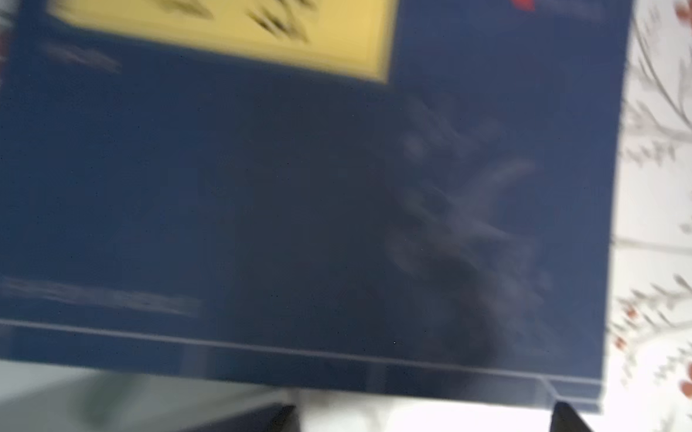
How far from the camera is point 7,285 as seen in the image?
12.2 cm

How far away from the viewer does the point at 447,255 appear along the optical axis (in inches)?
4.46

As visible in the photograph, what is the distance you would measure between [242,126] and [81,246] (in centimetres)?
5.1

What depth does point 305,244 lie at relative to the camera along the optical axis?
116 millimetres

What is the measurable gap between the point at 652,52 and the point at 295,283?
14.6cm

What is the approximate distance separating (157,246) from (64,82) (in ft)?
0.161

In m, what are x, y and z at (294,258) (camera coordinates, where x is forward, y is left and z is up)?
(0.117, 0.013, -0.011)

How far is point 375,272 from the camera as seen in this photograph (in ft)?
0.376

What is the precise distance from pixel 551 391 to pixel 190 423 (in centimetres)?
10.4

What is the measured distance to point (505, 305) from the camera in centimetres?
11.1

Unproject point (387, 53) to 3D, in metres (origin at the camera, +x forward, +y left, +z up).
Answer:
(0.117, -0.013, 0.046)

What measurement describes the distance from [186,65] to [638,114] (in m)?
0.148

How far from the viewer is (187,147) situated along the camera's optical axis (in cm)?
12.0

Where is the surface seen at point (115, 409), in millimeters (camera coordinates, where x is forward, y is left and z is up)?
(125, 61, -50)

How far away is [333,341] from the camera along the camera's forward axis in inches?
4.50

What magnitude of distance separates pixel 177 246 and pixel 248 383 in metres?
0.040

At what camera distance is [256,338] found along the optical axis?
116 millimetres

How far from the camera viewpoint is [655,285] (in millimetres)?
117
